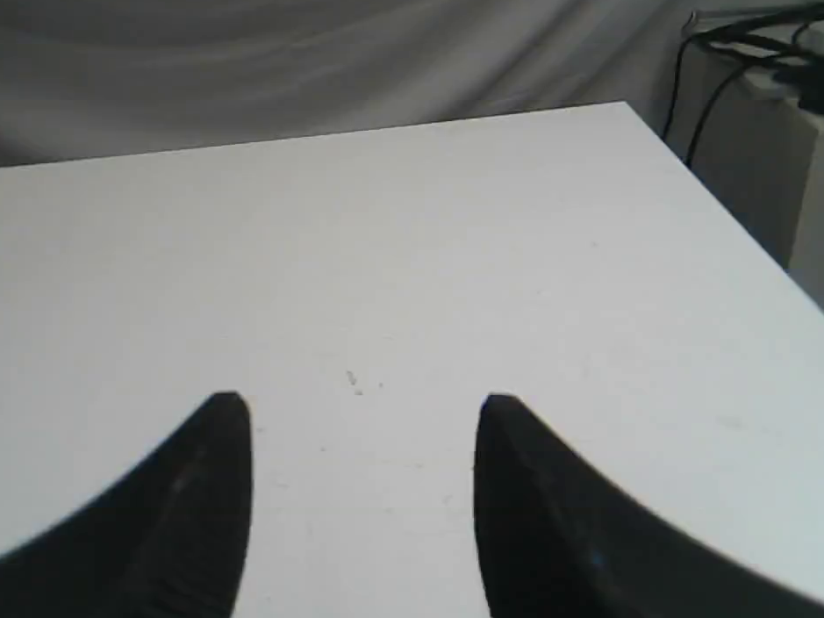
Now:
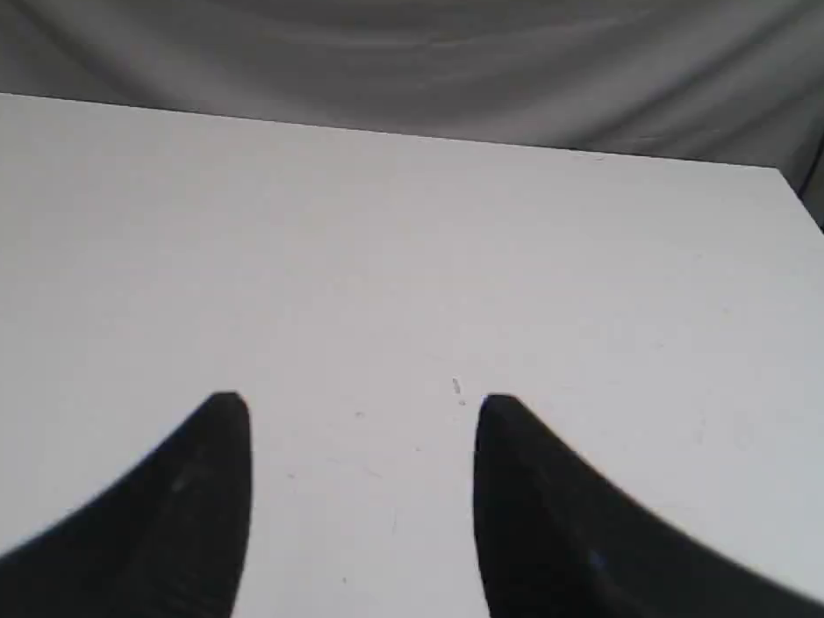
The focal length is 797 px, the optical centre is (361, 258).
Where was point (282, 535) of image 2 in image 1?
hidden
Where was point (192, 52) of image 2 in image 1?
[52, 100]
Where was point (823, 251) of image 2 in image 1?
[674, 172]
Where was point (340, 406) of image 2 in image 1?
hidden
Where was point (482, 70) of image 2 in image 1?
[346, 62]
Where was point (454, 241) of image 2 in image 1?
[333, 237]
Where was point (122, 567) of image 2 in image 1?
on the gripper
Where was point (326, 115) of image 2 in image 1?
[203, 136]
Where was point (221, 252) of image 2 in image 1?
[101, 298]
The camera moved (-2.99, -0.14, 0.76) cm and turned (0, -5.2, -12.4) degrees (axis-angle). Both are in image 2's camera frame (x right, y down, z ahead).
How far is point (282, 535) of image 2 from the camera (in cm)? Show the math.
In image 1: hidden, so can't triangulate
Depth: about 33.2 cm
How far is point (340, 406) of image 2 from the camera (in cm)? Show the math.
In image 1: hidden, so can't triangulate
Depth: about 39.8 cm
